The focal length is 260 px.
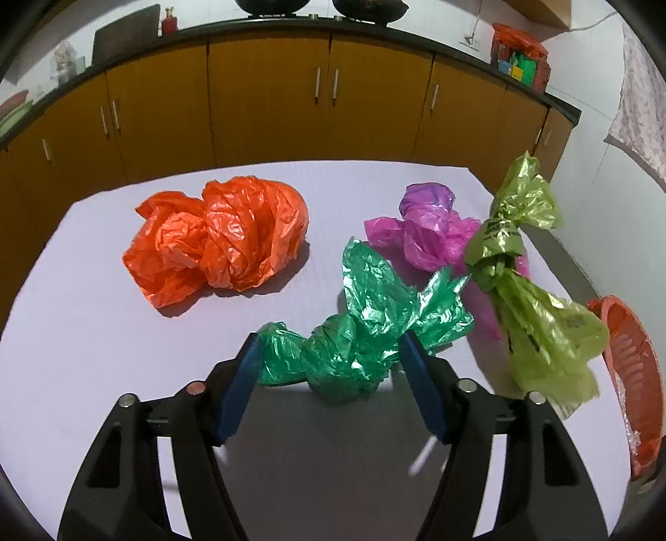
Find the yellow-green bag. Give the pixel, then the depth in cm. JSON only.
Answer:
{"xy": [533, 308], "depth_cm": 9.0}

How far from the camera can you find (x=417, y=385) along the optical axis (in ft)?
0.28

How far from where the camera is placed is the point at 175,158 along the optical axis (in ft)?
2.31

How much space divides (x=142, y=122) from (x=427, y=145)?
3.474 ft

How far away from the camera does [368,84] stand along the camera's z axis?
67.6 cm

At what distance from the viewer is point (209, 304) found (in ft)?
0.47

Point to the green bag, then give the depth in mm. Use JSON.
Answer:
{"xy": [354, 333], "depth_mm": 104}

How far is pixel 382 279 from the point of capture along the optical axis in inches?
4.47

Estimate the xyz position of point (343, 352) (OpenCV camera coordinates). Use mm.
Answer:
(5, 34, 101)

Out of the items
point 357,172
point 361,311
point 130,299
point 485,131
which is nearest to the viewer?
point 361,311

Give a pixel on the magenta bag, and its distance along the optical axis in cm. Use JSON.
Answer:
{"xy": [425, 233], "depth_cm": 12.7}

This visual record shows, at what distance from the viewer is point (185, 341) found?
0.12 metres

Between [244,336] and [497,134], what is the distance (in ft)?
4.17

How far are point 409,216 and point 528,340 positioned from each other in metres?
0.09

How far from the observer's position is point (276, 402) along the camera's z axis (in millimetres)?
110

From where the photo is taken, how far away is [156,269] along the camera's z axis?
115 millimetres

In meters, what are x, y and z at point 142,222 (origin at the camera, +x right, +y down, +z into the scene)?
(-0.175, -0.043, 0.186)

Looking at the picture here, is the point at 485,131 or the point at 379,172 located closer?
the point at 379,172

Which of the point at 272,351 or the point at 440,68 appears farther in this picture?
the point at 440,68

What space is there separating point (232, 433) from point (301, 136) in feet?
2.87

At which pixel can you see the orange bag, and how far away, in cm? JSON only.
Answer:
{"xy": [221, 241], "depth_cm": 11.7}

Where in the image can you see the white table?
(83, 375)
